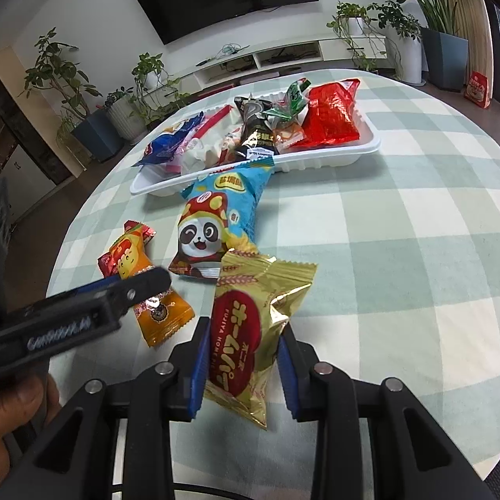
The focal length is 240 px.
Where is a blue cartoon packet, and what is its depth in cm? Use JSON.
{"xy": [216, 222], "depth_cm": 15.0}
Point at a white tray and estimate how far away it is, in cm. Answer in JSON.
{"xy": [157, 175], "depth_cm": 28.4}
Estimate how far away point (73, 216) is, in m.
1.75
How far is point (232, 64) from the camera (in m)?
1.51
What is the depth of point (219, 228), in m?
0.15
